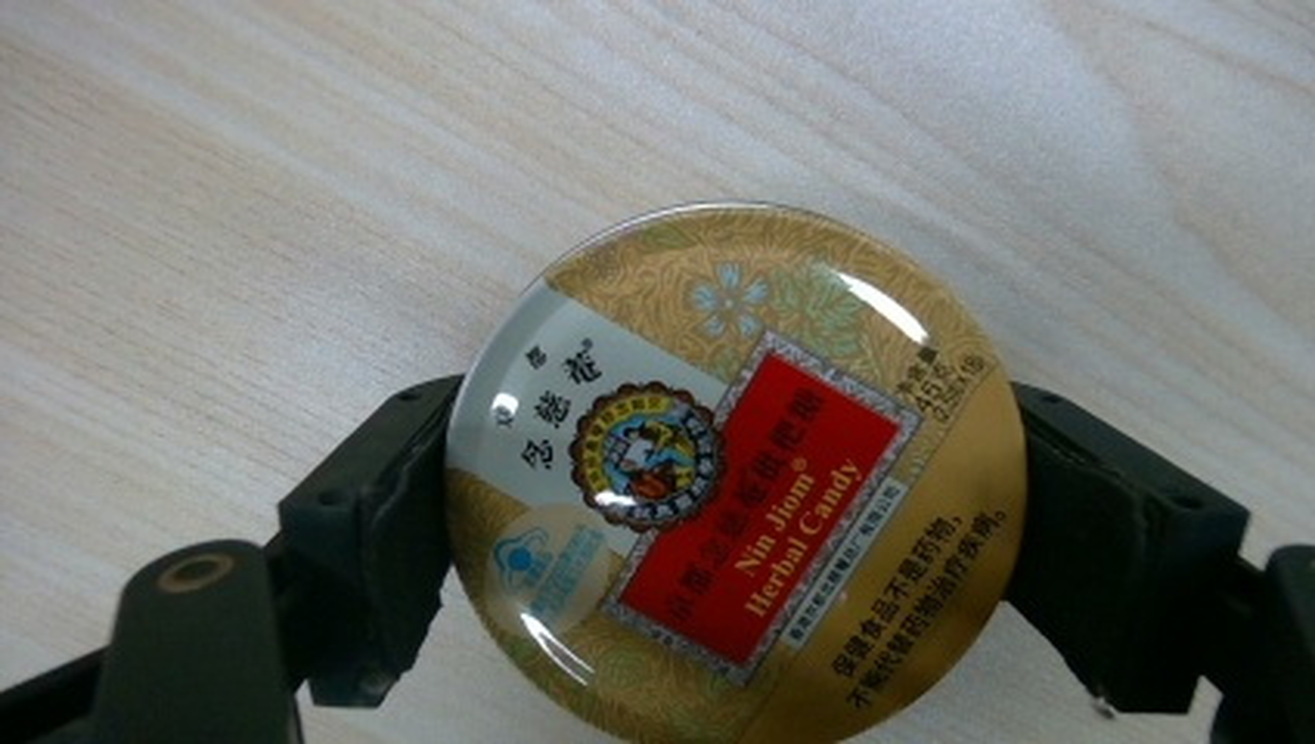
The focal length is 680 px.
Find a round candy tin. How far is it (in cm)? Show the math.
Pixel: (736, 491)
Edge pixels: (448, 472), (1021, 472)
Size in pixels = 1021 - 448 = 573 px
True size ≈ 6.1 cm
Distance from the camera = focal length * true size / size in pixels = 680 * 6.1 / 573 = 7.2 cm
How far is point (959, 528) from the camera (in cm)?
7.1
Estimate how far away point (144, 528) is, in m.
0.110
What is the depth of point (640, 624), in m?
0.074
